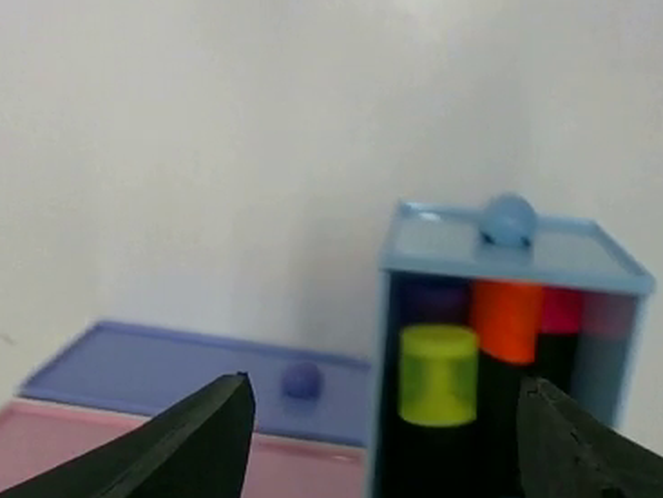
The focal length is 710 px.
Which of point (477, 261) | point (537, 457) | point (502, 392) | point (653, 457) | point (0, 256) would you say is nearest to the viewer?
point (653, 457)

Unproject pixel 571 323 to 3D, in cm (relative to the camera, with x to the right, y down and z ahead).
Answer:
(8.2, 2.5, 23.4)

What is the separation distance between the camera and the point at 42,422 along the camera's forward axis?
11.19 inches

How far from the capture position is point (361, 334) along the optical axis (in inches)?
14.12

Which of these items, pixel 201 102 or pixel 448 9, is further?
pixel 201 102

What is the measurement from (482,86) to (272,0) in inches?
3.87

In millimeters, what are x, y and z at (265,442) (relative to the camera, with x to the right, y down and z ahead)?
(-26, 79, 287)

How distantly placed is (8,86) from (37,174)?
0.041 meters

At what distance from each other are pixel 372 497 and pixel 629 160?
19.3cm

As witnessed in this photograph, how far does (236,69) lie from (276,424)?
158 millimetres

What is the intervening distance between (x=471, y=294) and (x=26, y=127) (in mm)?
230

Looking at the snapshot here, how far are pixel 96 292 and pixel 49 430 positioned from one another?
0.103 metres

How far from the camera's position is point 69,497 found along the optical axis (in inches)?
3.38

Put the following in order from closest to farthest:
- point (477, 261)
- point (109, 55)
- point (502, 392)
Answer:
point (477, 261) < point (502, 392) < point (109, 55)

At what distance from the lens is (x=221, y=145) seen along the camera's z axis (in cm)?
34.1

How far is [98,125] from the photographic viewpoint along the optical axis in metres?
0.346

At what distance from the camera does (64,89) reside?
1.128 ft

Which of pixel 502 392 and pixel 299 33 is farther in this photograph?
pixel 299 33

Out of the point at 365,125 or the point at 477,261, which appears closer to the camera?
the point at 477,261

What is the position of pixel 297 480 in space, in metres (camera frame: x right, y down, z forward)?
(-0.013, 0.088, 0.265)

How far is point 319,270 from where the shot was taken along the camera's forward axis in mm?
352

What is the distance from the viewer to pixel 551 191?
326 millimetres

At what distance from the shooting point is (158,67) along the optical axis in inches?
13.19
